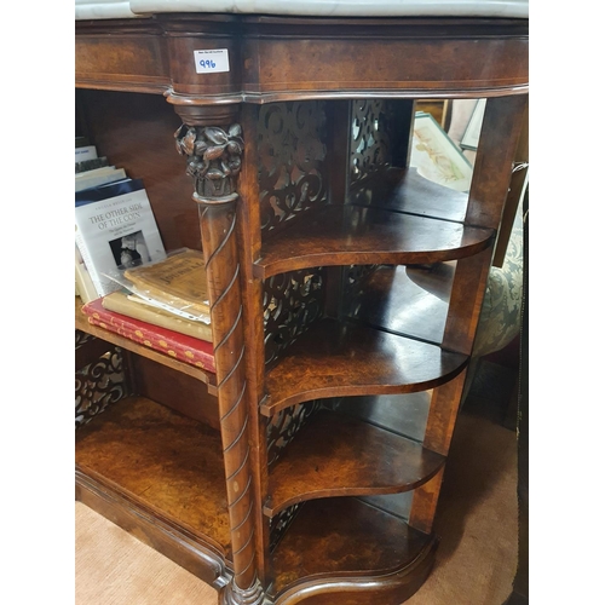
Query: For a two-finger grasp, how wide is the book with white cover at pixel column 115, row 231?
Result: around 0.18 m
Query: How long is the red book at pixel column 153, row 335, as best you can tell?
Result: around 0.26 m
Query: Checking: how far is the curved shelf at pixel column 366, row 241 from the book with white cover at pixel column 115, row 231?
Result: around 0.59 m
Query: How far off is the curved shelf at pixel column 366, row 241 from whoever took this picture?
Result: around 1.33 m
